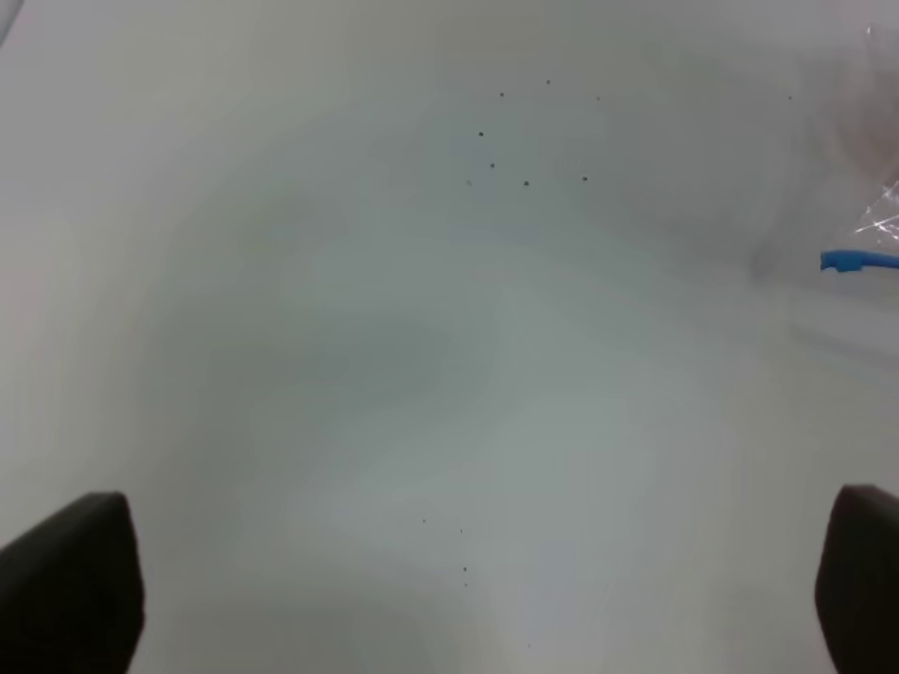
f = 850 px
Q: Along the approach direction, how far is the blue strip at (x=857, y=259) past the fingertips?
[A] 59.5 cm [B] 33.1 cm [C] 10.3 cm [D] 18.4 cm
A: [B]
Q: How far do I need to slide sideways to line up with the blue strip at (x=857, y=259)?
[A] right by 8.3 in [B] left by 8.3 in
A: [A]
